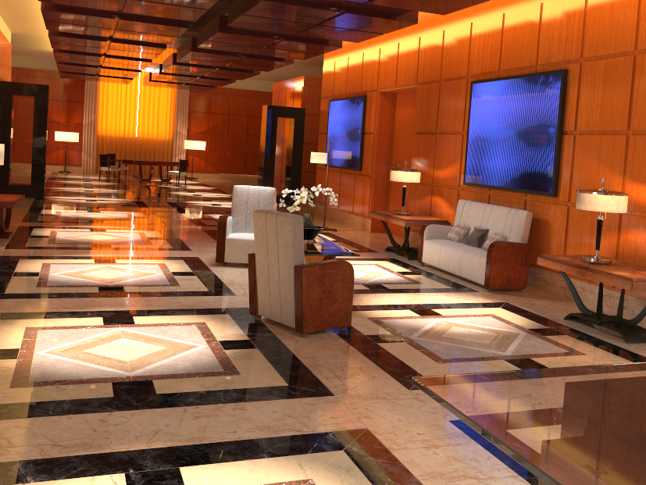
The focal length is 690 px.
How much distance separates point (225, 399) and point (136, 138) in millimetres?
24464

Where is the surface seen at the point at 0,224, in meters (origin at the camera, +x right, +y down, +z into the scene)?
(-4.30, -0.25, 9.42)

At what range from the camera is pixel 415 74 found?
441 inches

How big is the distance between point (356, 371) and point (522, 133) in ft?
15.6

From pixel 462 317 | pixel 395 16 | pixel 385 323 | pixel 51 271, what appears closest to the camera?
pixel 385 323

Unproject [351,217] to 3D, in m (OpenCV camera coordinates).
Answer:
(0.58, -0.50, 13.86)

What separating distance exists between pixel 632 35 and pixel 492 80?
241cm

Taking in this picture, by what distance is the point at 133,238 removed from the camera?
10311mm

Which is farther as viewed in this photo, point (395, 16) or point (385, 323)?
point (395, 16)

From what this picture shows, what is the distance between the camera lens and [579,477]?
168 centimetres

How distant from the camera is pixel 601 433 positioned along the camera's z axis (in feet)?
6.41

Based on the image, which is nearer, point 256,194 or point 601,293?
point 601,293

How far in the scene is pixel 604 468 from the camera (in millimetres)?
1731

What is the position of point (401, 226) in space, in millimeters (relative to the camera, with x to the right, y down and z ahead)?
(1425, -284, 12455)

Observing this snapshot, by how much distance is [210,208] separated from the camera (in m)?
15.6

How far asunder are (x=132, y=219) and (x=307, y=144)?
305 inches

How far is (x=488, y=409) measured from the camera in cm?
209

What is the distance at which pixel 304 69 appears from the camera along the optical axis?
76.8 feet

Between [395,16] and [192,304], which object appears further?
[395,16]

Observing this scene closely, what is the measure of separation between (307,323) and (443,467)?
225cm

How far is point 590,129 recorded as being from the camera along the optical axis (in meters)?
7.30

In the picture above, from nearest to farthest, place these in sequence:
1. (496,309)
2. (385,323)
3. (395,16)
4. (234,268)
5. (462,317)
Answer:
(385,323) < (462,317) < (496,309) < (234,268) < (395,16)

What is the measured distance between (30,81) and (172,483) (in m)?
25.6
